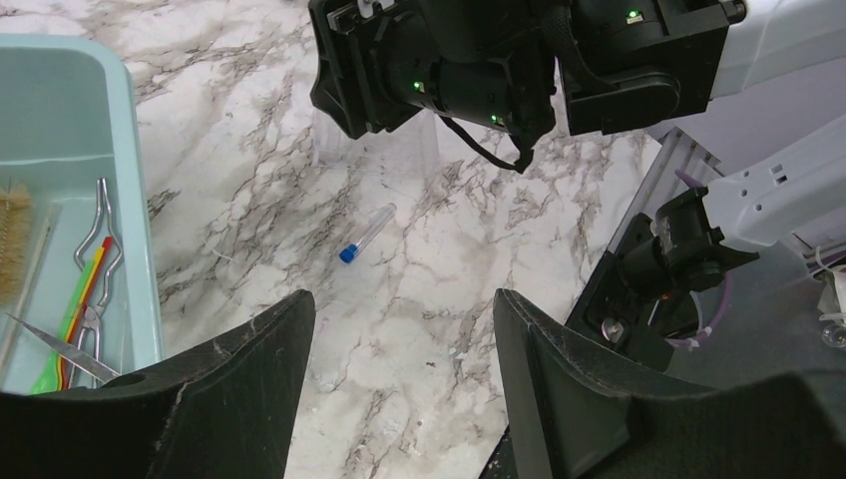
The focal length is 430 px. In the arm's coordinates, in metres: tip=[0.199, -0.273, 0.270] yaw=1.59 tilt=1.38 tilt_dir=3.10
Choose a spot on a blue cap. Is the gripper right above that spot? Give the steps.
Blue cap: pixel (347, 254)
Spot straight below the gripper: (324, 405)
Offset right in the image ~ 0.007 m
Offset up in the image ~ 0.138 m
Image right, in the arm's axes = (cos(yaw), sin(yaw)) = (cos(1.59), sin(1.59)) = (-0.019, 1.000)
Image up, in the arm's axes = (-sin(yaw), cos(yaw)) = (-1.000, -0.019)
Move = offset right * image right + offset up * image up = 0.007 * (-0.019, 1.000) + 0.138 * (-1.000, -0.019) = (-0.138, 0.004) m
Goal = tip + move = (0.199, -0.273) + (-0.138, 0.004) = (0.061, -0.269) m
Length of the move = sqrt((-0.138)**2 + 0.004**2) = 0.138 m
Lined up (within 0.02 m)? 0.138 >= 0.02, so no
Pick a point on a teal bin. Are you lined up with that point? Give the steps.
Teal bin: pixel (69, 132)
Spot straight below the gripper: (324, 405)
Offset right in the image ~ -0.215 m
Offset up in the image ~ 0.172 m
Image right, in the arm's axes = (cos(yaw), sin(yaw)) = (cos(1.59), sin(1.59)) = (-0.019, 1.000)
Image up, in the arm's axes = (-sin(yaw), cos(yaw)) = (-1.000, -0.019)
Move = offset right * image right + offset up * image up = -0.215 * (-0.019, 1.000) + 0.172 * (-1.000, -0.019) = (-0.168, -0.218) m
Goal = tip + move = (0.199, -0.273) + (-0.168, -0.218) = (0.031, -0.491) m
Length of the move = sqrt((-0.168)**2 + (-0.218)**2) = 0.275 m
Lined up (within 0.02 m)? 0.275 >= 0.02, so no
